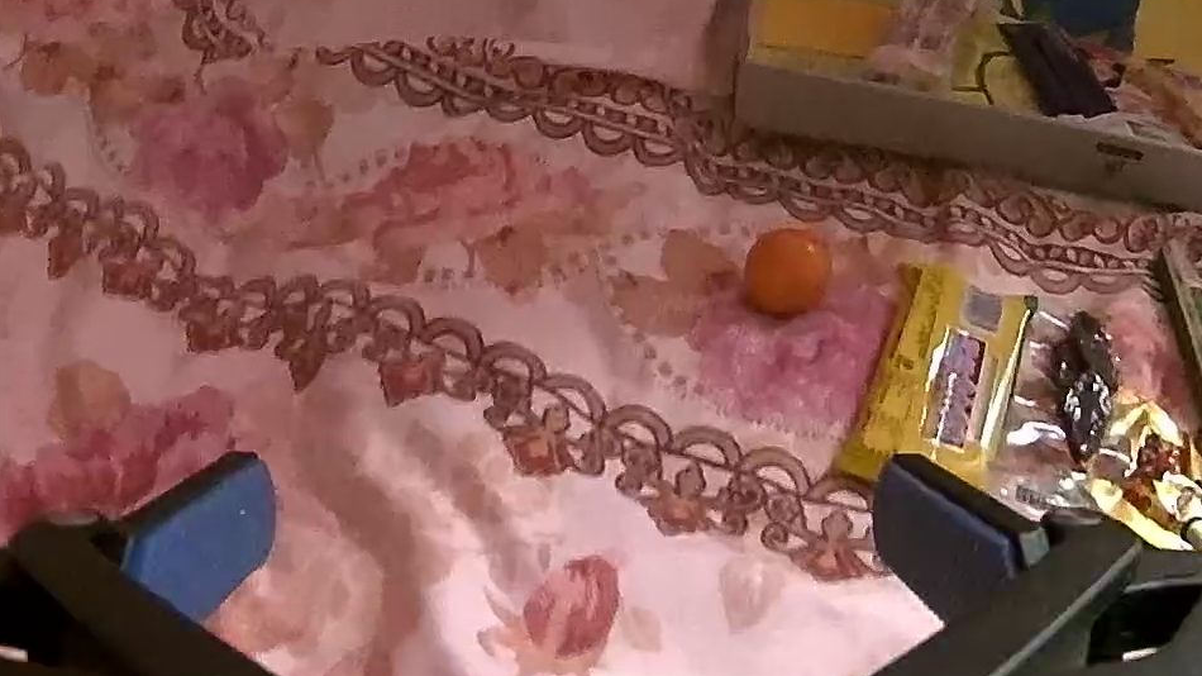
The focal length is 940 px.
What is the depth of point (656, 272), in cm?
36.8
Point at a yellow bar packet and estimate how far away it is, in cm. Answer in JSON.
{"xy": [936, 372], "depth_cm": 31.4}
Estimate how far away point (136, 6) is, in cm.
43.8
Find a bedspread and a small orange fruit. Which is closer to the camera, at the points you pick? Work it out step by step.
Bedspread: pixel (56, 142), depth ≈ 40.8 cm
Small orange fruit: pixel (790, 271), depth ≈ 34.5 cm
Depths: 34.5 < 40.8
Closer to the camera: small orange fruit
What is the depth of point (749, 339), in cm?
34.3
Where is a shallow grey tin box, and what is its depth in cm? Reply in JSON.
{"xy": [1043, 136], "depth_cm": 38.4}
